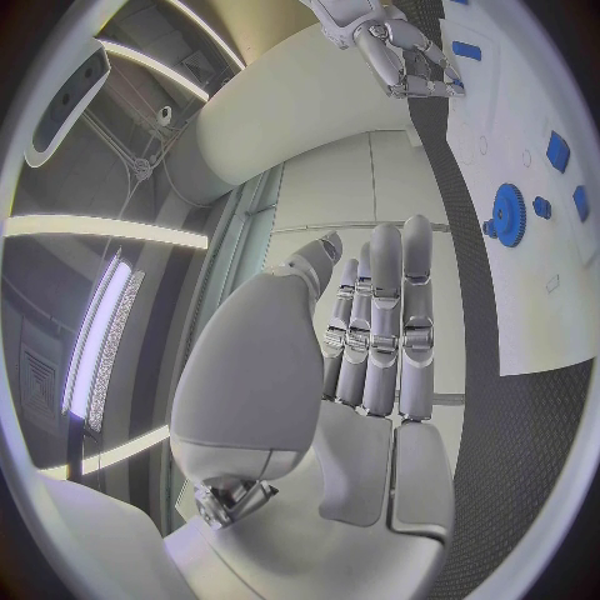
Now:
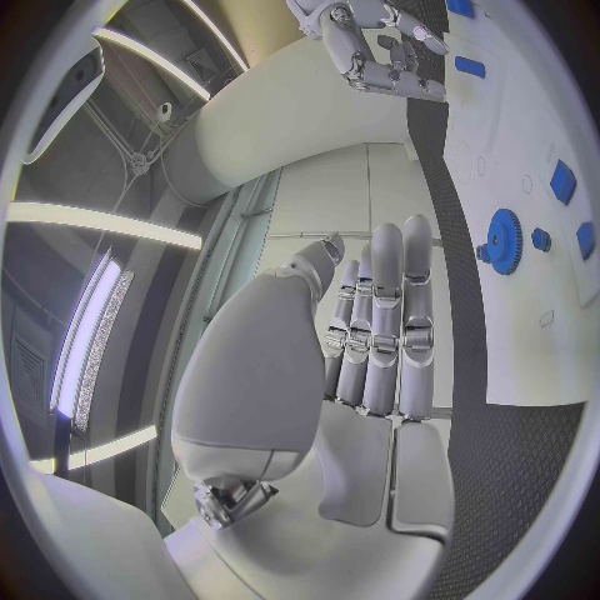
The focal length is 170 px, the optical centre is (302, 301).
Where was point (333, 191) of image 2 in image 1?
[337, 182]
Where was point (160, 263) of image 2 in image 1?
[168, 264]
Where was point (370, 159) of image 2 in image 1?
[373, 148]
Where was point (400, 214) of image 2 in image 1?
[405, 201]
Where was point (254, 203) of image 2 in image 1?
[258, 199]
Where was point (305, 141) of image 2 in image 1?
[307, 134]
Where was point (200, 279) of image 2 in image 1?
[208, 278]
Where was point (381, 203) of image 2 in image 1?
[386, 191]
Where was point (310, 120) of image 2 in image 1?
[311, 113]
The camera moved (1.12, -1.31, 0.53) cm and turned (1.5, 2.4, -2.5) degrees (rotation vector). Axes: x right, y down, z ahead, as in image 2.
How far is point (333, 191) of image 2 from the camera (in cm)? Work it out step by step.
In image 1: (337, 182)
Lens distortion: too large to triangulate
Estimated depth ≈ 128.1 cm
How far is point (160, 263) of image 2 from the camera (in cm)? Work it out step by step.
In image 1: (168, 264)
Lens distortion: too large to triangulate
Estimated depth ≈ 149.1 cm
